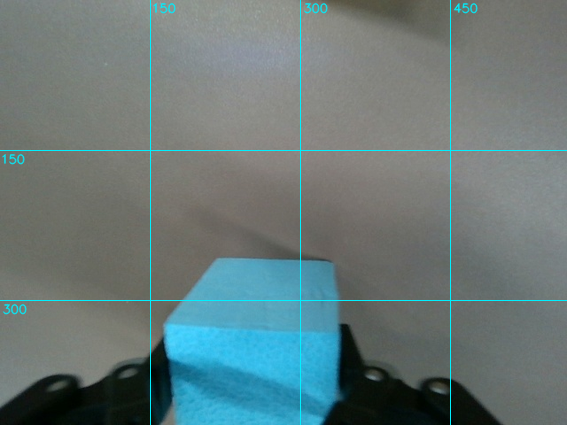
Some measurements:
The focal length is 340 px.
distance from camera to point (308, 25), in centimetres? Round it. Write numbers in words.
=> Fourteen centimetres.
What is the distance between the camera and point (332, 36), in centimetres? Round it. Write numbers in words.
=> Fourteen centimetres.
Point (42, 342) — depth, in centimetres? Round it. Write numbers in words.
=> Nineteen centimetres.
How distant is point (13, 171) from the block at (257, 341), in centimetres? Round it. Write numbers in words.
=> Fifteen centimetres.
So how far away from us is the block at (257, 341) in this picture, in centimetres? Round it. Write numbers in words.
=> Eleven centimetres.
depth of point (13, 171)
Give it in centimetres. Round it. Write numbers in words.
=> Seventeen centimetres.
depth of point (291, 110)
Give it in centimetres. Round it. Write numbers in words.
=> Fifteen centimetres.
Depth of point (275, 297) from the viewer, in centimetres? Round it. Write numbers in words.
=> Thirteen centimetres.
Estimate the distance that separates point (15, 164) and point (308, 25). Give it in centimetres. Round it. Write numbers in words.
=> Sixteen centimetres.
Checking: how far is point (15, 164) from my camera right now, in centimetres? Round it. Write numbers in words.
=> Seventeen centimetres.
